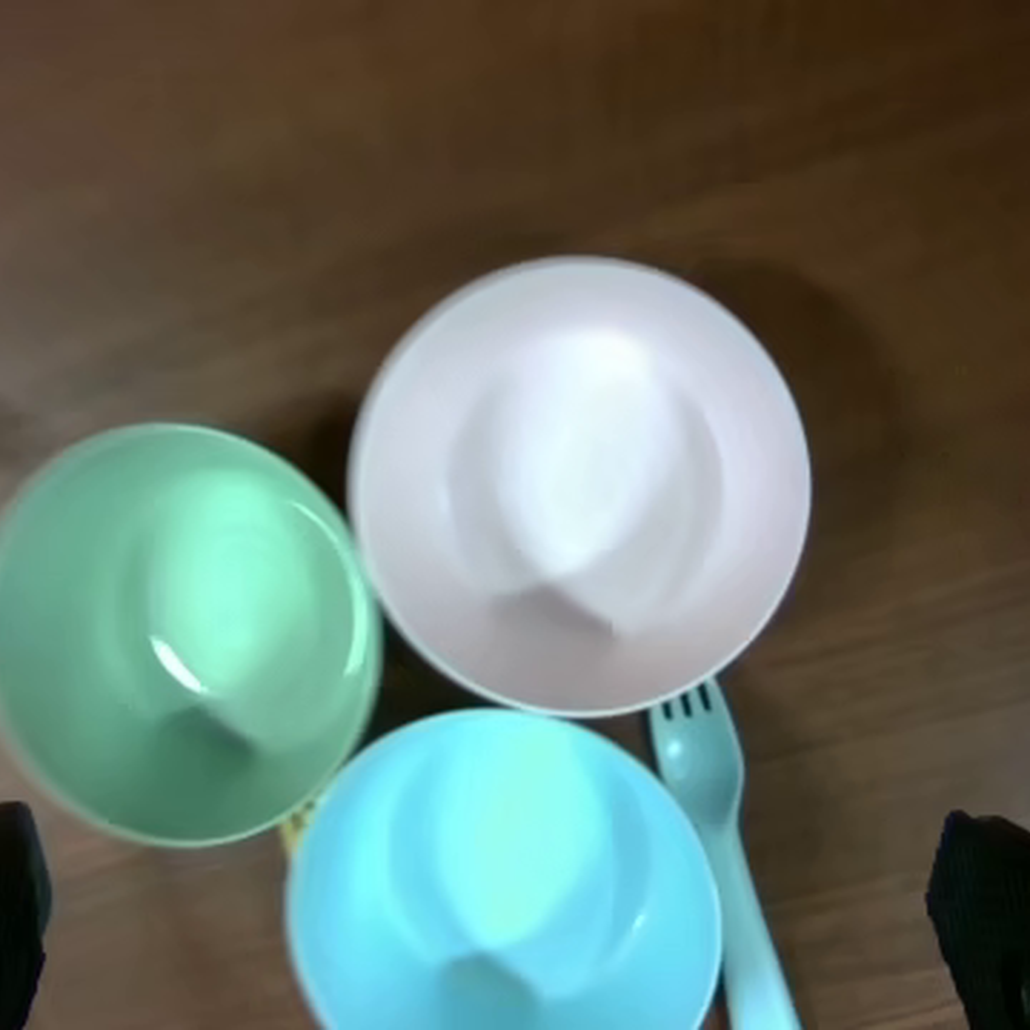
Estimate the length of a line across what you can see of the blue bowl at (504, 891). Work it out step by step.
Physical size ≈ 11.7 cm
Edge pixels: (293, 869), (708, 869)
Size in the image = 708 − 293 = 415 px
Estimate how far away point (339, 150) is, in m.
0.29
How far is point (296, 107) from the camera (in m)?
0.30
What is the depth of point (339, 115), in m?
0.29
